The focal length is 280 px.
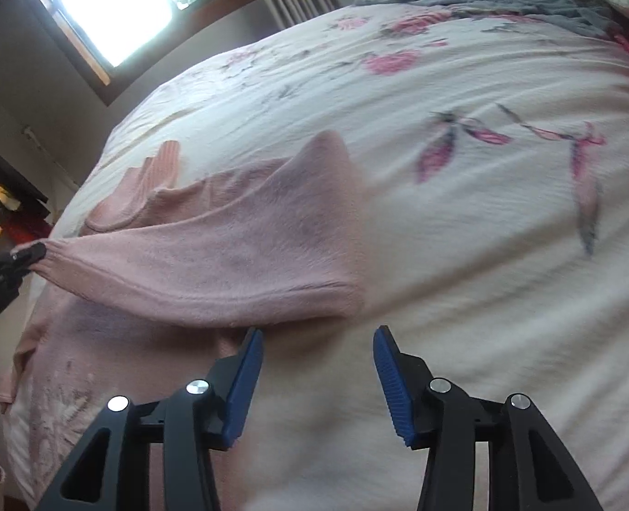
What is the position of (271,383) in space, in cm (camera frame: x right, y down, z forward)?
(-2.8, 8.3, 16.9)

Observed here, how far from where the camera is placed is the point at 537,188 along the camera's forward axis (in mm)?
144

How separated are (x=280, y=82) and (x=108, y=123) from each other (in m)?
2.041

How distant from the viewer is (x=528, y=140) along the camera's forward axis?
15.8cm

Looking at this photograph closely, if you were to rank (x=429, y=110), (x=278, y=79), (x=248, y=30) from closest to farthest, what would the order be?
(x=429, y=110) < (x=278, y=79) < (x=248, y=30)

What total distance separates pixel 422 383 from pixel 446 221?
4.68 inches

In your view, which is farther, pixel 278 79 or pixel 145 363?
pixel 278 79

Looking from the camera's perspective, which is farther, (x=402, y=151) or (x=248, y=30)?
(x=248, y=30)

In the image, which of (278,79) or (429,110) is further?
(278,79)

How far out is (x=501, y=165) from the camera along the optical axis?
16.2cm

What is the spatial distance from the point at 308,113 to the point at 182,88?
2.404ft

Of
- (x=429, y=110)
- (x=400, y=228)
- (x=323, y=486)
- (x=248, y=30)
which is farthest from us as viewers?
(x=248, y=30)

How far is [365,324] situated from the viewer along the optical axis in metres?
0.164

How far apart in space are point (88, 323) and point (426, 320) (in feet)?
1.241

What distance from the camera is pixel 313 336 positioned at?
0.174 metres

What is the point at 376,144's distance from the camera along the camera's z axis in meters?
0.221

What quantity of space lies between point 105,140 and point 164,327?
2.325m

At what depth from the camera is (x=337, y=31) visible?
0.585 metres

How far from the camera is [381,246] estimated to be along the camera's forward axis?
0.180 metres

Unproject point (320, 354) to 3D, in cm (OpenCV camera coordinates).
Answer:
(0.4, 6.1, 16.6)

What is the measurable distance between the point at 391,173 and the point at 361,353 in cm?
13.0

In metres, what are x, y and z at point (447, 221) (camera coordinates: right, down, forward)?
(0.085, -0.022, 0.166)

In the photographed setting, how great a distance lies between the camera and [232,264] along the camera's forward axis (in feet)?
0.665
